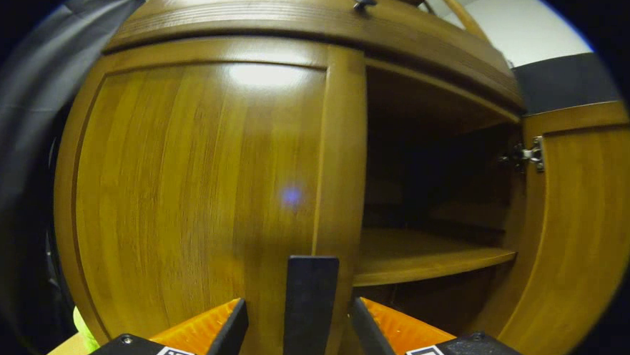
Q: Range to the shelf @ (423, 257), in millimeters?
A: 230 millimeters
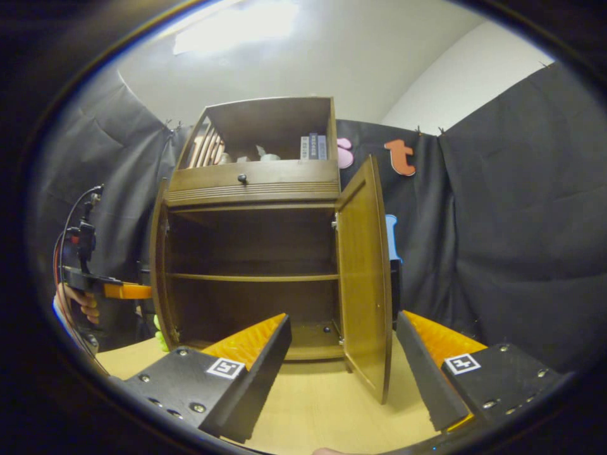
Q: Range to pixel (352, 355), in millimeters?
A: 377 millimeters
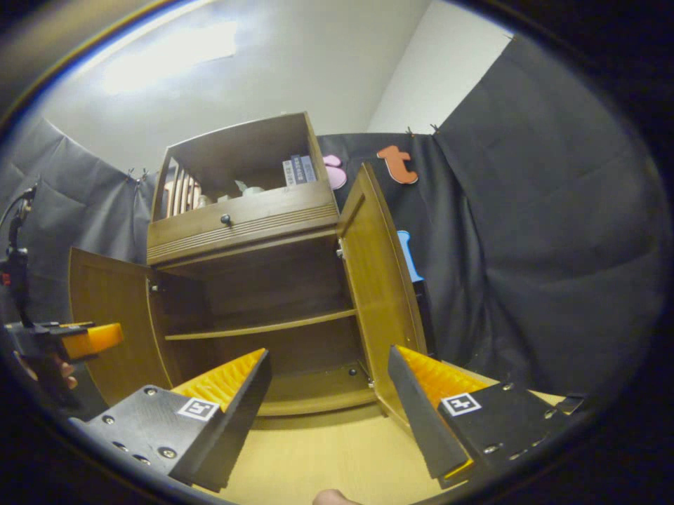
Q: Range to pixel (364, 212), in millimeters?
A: 320 millimeters
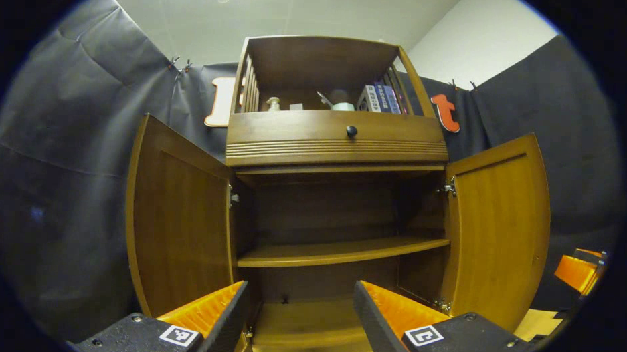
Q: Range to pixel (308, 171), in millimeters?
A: 450 millimeters
